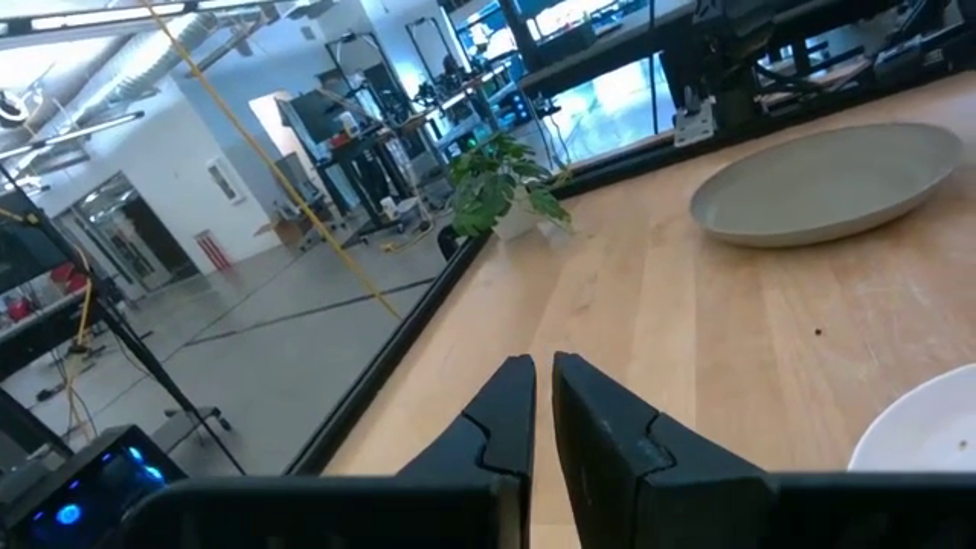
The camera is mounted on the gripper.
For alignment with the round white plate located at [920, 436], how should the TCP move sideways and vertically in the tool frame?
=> 18 centimetres to the right, then 8 centimetres down
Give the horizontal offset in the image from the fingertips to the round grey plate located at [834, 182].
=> 29 centimetres to the right
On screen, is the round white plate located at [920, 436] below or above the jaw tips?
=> below
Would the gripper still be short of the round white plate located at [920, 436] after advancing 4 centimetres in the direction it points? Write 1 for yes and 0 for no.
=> 1
